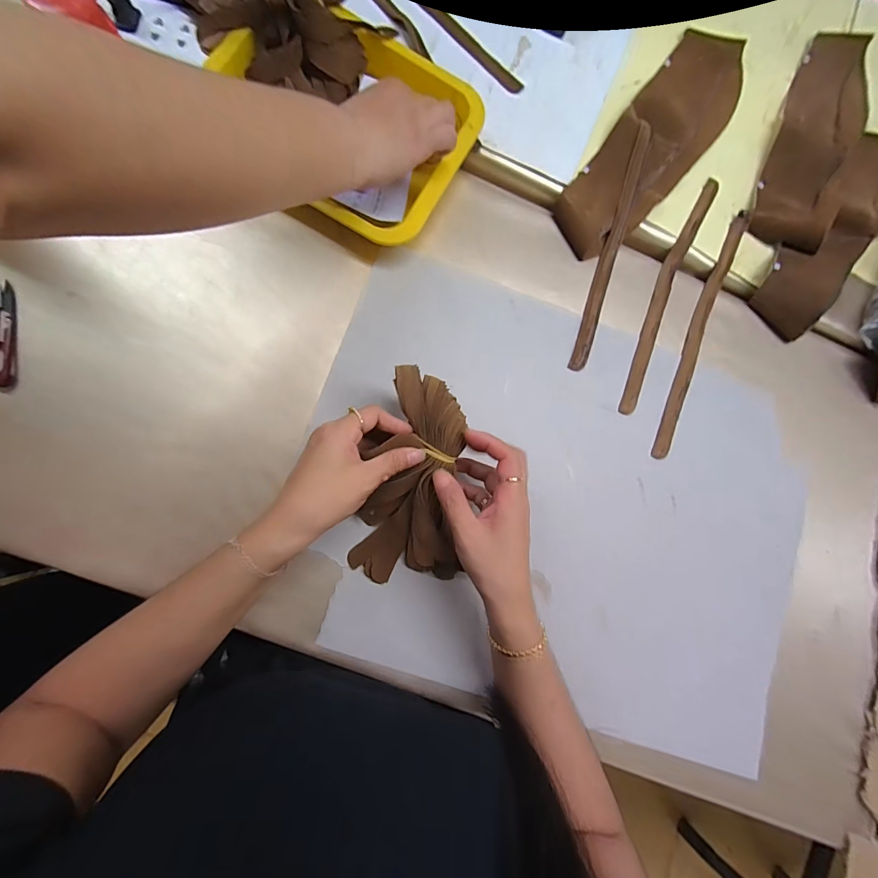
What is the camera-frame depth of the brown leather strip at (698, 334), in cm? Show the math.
Opposite edges: (740, 213), (655, 458)
True size across the view ~ 29.8 cm
Size in pixels = sqrt((740 - 655)**2 + (458 - 213)**2) = 259 px
Focal length ~ 400 px
Distance from the camera = focal length * true size / size in pixels = 400 * 29.8 / 259 = 46.0 cm
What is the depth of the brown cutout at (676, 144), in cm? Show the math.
Opposite edges: (738, 38), (573, 253)
True size across the view ~ 32.0 cm
Size in pixels = sqrt((738 - 573)**2 + (253 - 38)**2) = 271 px
Distance from the camera = focal length * true size / size in pixels = 400 * 32.0 / 271 = 47.2 cm
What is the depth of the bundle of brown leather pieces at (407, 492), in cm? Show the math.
Opposite edges: (395, 367), (386, 582)
True size across the view ~ 19.0 cm
Size in pixels = sqrt((395 - 386)**2 + (582 - 367)**2) = 215 px
Distance from the camera = focal length * true size / size in pixels = 400 * 19.0 / 215 = 35.3 cm
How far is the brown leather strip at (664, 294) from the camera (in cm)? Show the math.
Opposite edges: (708, 179), (619, 412)
True size across the view ~ 28.6 cm
Size in pixels = sqrt((708 - 619)**2 + (412 - 179)**2) = 249 px
Distance from the camera = focal length * true size / size in pixels = 400 * 28.6 / 249 = 45.9 cm
